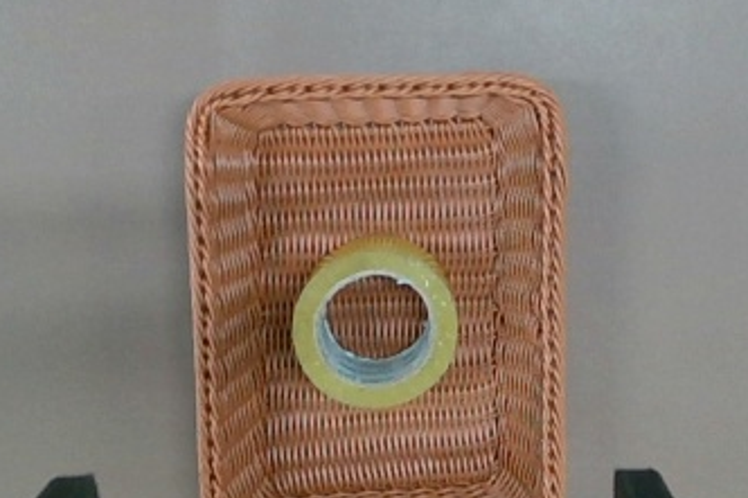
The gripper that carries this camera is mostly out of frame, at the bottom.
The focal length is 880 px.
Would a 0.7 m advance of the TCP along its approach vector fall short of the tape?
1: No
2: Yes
1
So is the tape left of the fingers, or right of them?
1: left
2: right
1
